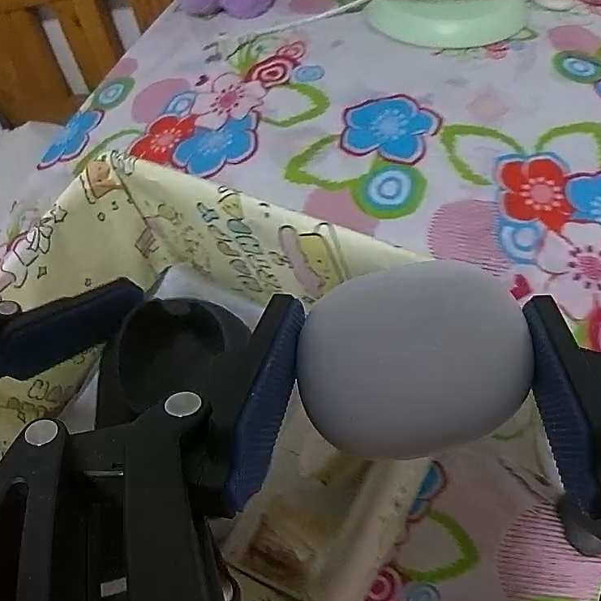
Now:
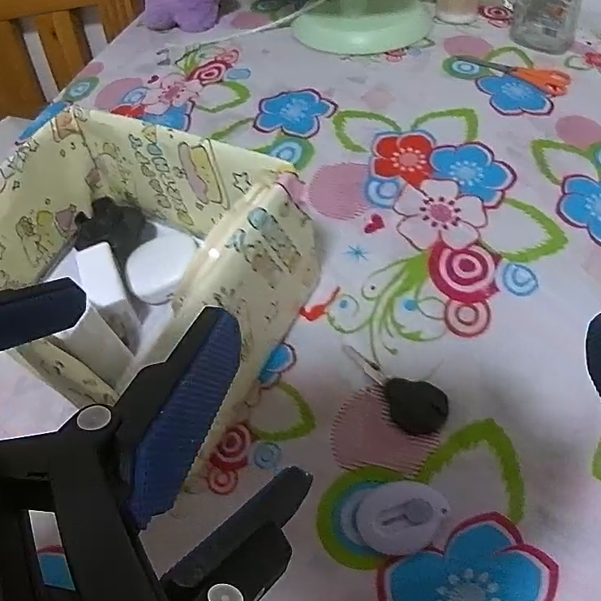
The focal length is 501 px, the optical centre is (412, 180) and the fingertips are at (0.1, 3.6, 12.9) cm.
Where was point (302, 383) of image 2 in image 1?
[456, 508]
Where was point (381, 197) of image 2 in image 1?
[519, 248]
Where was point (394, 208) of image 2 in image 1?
[537, 263]
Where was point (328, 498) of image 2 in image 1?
out of view
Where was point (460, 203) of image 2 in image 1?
out of view
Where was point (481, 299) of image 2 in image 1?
out of view
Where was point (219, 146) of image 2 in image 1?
[342, 233]
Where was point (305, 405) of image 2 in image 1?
[464, 536]
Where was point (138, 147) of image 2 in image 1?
[212, 220]
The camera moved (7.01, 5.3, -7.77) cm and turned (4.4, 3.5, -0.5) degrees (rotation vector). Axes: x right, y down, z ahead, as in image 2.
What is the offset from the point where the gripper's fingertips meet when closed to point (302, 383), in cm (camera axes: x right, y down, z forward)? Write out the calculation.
Match in image 1: (456, 508)
Lens distortion: too large to triangulate
Depth by eye ≈ 26.1 cm
Right of the camera ≈ -6.2 cm
Down from the camera ≈ 11.4 cm
From the fingertips = (right, down, depth) − fingertips = (-6.2, 11.4, 26.1) − (0.1, 3.6, 12.9) = (-6.3, 7.8, 13.2) cm
Would the fingertips close on that exact spot? no
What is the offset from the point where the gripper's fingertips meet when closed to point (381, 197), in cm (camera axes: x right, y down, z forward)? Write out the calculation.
Match in image 1: (519, 248)
Lens distortion: small
With the camera's turn undone = (519, 248) rotated by (-4.4, -3.5, 0.5) degrees = (488, 288)
Parallax in x = 488 − 381 = 107 px
Pixels from centre = 488 − 412 = 76 px
Depth = (focal length × move right − pixels from centre × move ahead) / parallax = (501 × 7.01 − 76 × (-7.77)) / 107 = (3512.01 − (-590.52)) / 107 = 4102.53 / 107 = 38.3 cm
Right of the camera = (x − centre x) × depth / focal length = (381 − 412) × 38.3 / 501 = -2.4 cm
Down from the camera = (y − centre y) × depth / focal length = (197 − 180) × 38.3 / 501 = 1.3 cm
From the fingertips = (right, down, depth) − fingertips = (-2.4, 1.3, 38.3) − (0.1, 3.6, 12.9) = (-2.5, -2.3, 25.4) cm
Would the fingertips close on that exact spot? no
